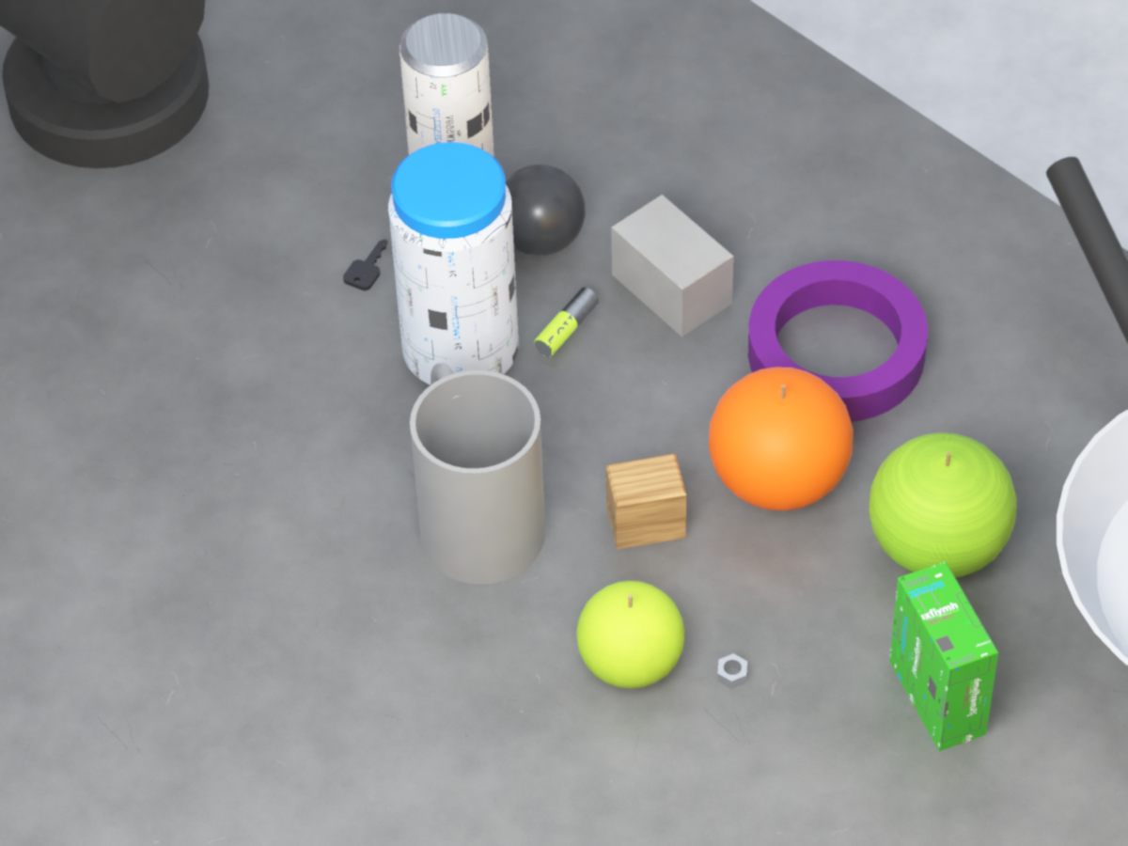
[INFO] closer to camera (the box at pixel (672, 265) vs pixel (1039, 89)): the box at pixel (672, 265)
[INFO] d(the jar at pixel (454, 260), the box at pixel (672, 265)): 0.16 metres
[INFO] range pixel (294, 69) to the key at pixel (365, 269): 0.18 metres
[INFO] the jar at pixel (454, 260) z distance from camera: 1.84 metres
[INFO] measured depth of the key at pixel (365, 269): 2.00 metres
